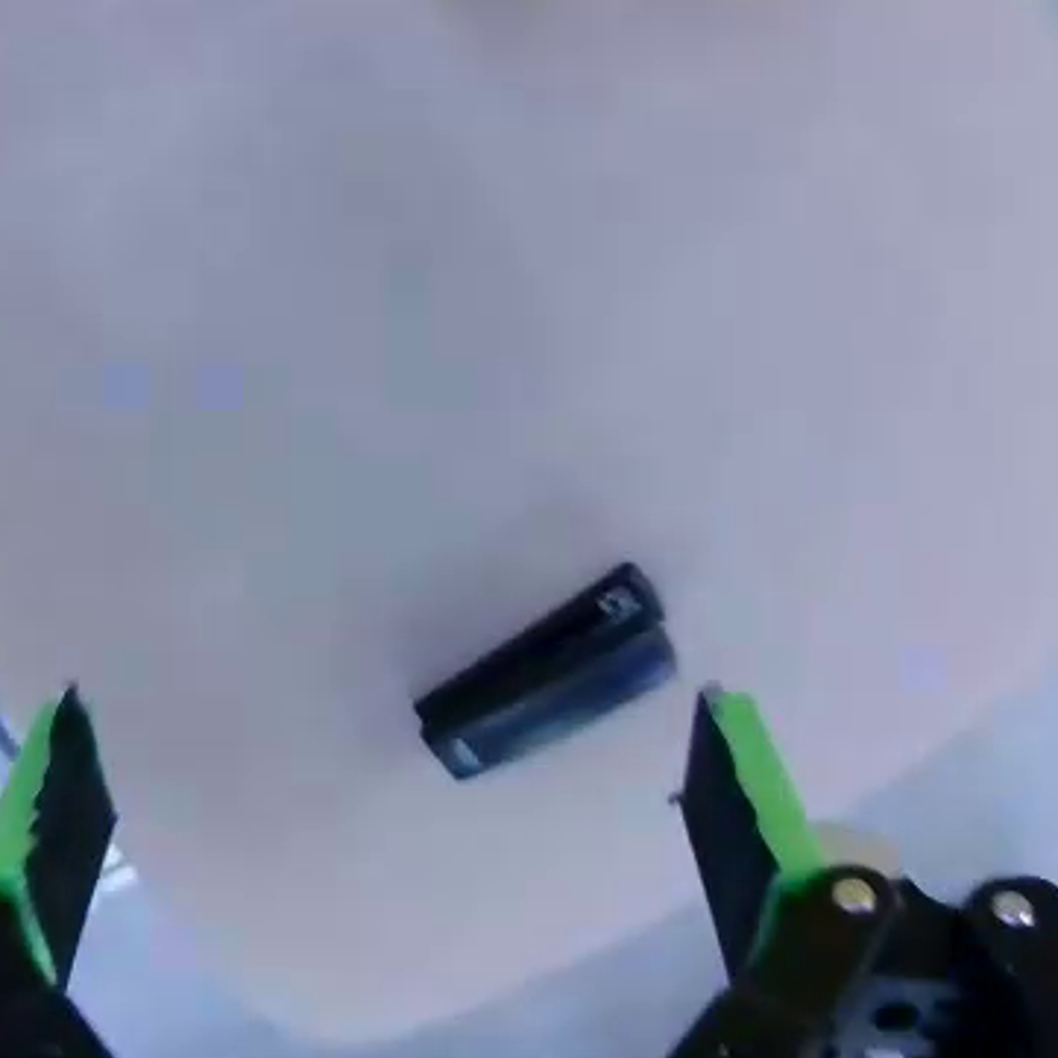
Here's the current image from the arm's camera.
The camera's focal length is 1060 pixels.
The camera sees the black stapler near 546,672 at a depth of 42.9 cm.
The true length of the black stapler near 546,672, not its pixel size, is 11.2 cm.
